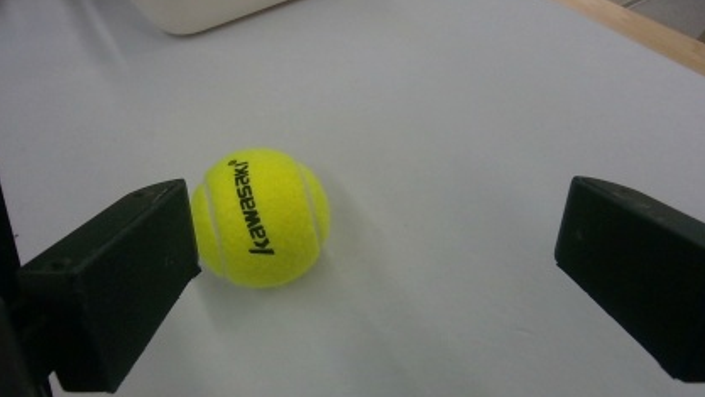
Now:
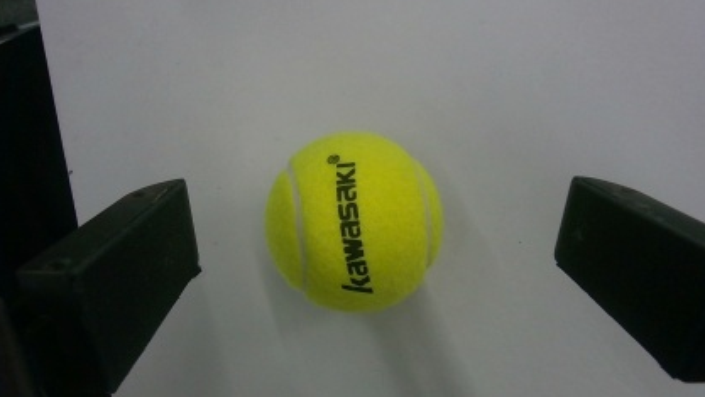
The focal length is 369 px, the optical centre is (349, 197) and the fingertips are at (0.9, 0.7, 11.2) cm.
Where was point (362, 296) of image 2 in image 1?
[267, 258]
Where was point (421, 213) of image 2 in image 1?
[301, 189]
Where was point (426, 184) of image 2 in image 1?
[306, 174]
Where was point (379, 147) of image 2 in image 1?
[266, 152]
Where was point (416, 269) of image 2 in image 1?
[305, 232]
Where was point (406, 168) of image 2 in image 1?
[286, 162]
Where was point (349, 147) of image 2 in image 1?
[243, 154]
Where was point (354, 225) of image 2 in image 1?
[250, 200]
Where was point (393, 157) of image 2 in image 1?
[276, 157]
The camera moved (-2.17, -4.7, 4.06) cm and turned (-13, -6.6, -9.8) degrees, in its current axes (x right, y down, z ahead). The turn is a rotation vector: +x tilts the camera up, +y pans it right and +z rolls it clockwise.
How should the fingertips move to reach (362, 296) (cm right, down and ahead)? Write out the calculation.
Same point in image 1: (267, 258)
Lens distortion: small
With the camera's turn undone = (267, 258) rotated by (13, 6.6, 9.8) degrees = (309, 163)
Disparity in y = 163 - 296 = -133 px
Pixels from centre = 163 - 197 = -34 px
Depth = (focal length * move down - pixels from centre * move ahead) / disparity = (369 * (-4.7) - (-34) * 4.06) / (-133) = (-1734.3 - (-138.04)) / (-133) = -1596.26 / (-133) = 12.0 cm
Right of the camera = (x - centre x) * depth / focal length = (362 - 349) * 12.0 / 369 = 0.4 cm
Down from the camera = (y - centre y) * depth / focal length = (296 - 197) * 12.0 / 369 = 3.2 cm
From the fingertips = (right, down, depth) - fingertips = (0.4, 3.2, 12.0) - (0.9, 0.7, 11.2) = (-0.5, 2.5, 0.8) cm
If I closed now, would that point be between the fingertips? no
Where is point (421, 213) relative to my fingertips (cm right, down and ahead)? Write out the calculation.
Same point in image 1: (301, 189)
Lens distortion: small
With the camera's turn undone = (301, 189) rotated by (13, 6.6, 9.8) degrees = (352, 99)
Disparity in y = 99 - 213 = -114 px
Pixels from centre = 99 - 197 = -98 px
Depth = (focal length * move down - pixels from centre * move ahead) / disparity = (369 * (-4.7) - (-98) * 4.06) / (-114) = (-1734.3 - (-397.88)) / (-114) = -1336.42 / (-114) = 11.7 cm
Right of the camera = (x - centre x) * depth / focal length = (421 - 349) * 11.7 / 369 = 2.3 cm
Down from the camera = (y - centre y) * depth / focal length = (213 - 197) * 11.7 / 369 = 0.5 cm
From the fingertips = (right, down, depth) - fingertips = (2.3, 0.5, 11.7) - (0.9, 0.7, 11.2) = (1.4, -0.2, 0.5) cm
If I closed now, would that point be between the fingertips? yes
